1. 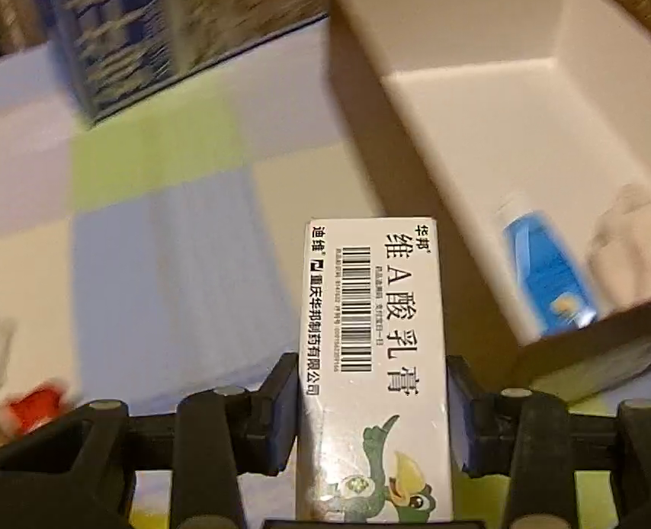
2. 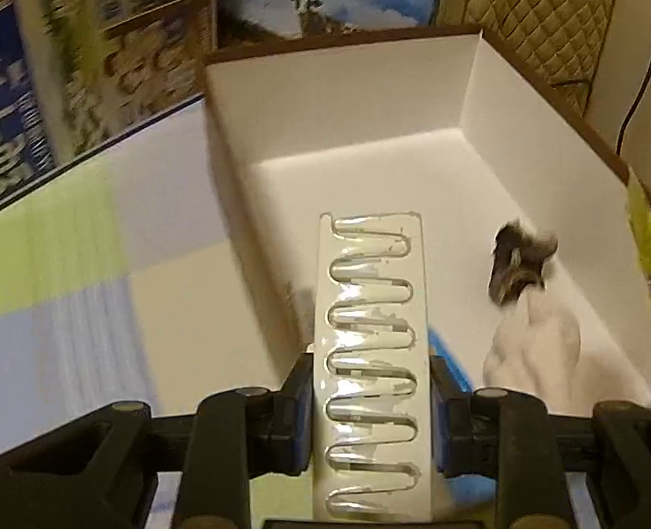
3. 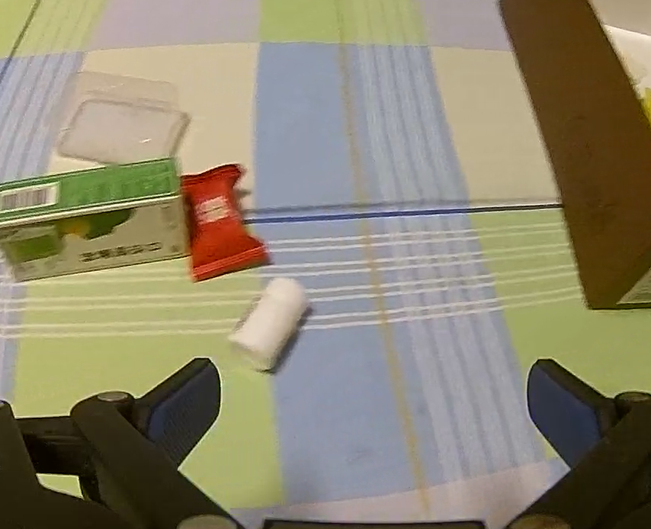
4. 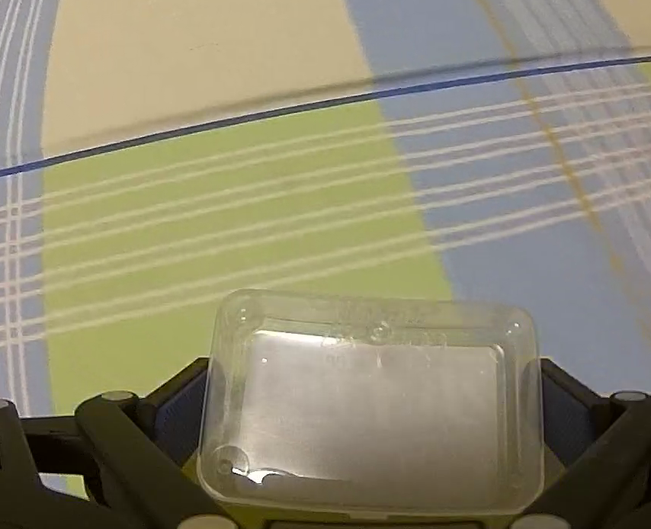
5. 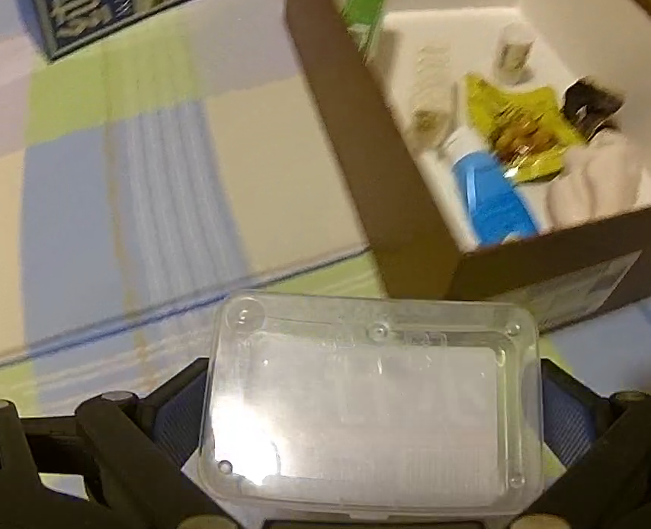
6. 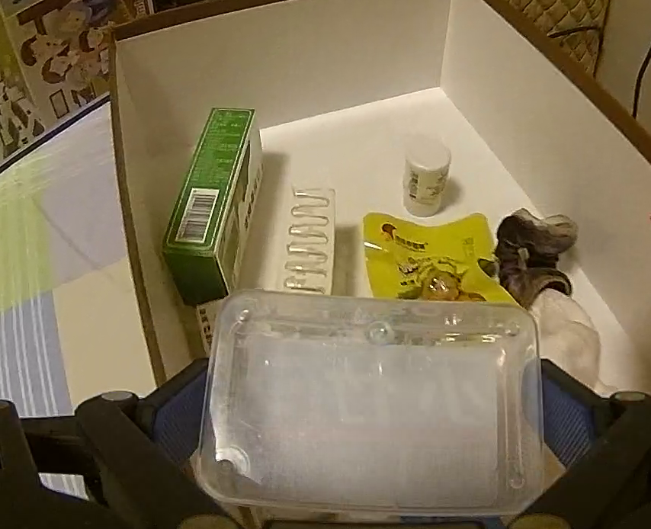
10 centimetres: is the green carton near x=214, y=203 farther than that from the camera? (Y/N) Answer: Y
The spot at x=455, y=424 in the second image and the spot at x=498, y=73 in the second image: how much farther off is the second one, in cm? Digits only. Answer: 34.2
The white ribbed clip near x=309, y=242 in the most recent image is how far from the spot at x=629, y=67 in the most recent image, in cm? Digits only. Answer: 68.4
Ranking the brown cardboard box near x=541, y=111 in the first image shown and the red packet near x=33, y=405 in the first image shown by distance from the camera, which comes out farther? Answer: brown cardboard box
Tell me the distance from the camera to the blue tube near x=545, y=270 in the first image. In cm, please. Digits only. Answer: 35.6
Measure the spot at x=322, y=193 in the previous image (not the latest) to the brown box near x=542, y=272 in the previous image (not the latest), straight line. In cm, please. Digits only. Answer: 17.5
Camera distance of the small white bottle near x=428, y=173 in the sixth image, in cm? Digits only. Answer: 33.7
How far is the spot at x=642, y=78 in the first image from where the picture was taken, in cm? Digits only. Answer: 40.4
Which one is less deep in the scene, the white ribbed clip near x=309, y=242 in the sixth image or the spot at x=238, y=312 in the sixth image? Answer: spot at x=238, y=312 in the sixth image
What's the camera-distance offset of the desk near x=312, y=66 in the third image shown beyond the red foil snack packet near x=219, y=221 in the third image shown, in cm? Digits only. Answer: 10.3
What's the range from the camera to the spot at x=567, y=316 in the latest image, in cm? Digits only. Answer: 26.6
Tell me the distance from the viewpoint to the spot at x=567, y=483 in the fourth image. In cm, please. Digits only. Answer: 7.0
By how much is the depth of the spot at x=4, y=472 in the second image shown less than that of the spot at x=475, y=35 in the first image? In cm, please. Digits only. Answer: 41.9
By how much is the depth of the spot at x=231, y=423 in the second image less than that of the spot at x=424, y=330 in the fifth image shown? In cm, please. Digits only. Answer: 4.2
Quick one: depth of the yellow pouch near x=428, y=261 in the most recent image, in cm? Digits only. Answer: 33.7
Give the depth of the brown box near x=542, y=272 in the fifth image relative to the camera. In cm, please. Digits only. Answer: 24.2
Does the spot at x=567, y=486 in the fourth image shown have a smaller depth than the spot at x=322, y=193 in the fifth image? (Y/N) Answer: Y
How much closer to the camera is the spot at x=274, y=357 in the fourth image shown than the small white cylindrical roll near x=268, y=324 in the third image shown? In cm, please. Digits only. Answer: 16.2
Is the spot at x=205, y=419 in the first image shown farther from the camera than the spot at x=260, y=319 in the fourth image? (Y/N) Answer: N
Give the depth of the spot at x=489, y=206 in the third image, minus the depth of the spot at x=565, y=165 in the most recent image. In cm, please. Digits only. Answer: 6.2
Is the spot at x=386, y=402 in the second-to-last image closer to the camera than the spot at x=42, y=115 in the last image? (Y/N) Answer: Y
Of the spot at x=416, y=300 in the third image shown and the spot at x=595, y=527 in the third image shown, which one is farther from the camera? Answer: spot at x=416, y=300 in the third image shown
